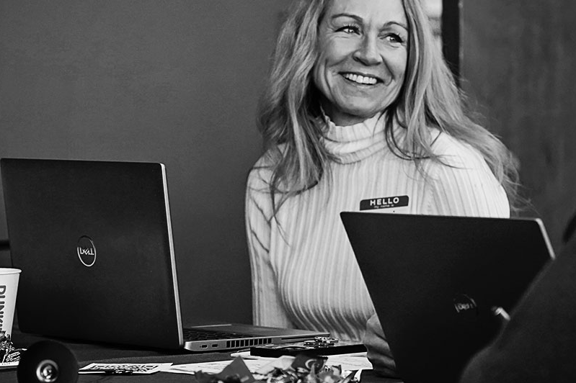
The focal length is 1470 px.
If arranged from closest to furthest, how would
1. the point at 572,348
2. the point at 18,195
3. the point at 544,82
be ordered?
the point at 572,348 < the point at 18,195 < the point at 544,82

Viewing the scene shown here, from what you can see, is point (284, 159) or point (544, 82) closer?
point (284, 159)

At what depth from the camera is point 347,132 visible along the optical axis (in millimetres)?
2957

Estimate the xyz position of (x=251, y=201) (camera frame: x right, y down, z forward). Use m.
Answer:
(-0.07, 0.02, 2.97)

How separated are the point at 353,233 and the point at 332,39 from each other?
1.15 meters

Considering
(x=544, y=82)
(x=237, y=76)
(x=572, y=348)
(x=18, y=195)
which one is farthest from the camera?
(x=237, y=76)

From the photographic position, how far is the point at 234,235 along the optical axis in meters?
4.84

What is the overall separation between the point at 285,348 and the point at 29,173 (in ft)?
1.65

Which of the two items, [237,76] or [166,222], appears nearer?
[166,222]

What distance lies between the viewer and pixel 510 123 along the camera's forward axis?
3.51 metres

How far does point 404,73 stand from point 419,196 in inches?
11.2

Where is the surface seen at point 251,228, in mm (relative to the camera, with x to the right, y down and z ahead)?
(-71, 74, 2947)

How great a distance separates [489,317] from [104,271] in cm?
80

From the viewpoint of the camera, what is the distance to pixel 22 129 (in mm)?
5396

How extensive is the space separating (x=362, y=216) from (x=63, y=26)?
11.7 ft

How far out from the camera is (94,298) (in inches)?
92.5

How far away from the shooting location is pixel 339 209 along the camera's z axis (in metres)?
2.87

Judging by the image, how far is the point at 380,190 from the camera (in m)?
2.88

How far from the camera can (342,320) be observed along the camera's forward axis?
2765 mm

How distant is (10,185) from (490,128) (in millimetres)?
1389

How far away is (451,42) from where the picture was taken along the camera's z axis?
331cm

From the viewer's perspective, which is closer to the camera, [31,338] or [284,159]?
[31,338]

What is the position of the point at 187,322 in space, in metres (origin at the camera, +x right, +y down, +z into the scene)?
(-0.32, 0.42, 4.73)
